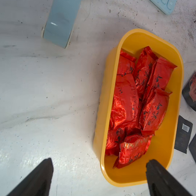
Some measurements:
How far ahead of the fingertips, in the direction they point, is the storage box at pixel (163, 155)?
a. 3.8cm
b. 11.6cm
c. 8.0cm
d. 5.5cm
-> b
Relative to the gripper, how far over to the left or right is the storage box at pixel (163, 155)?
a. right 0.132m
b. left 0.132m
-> a
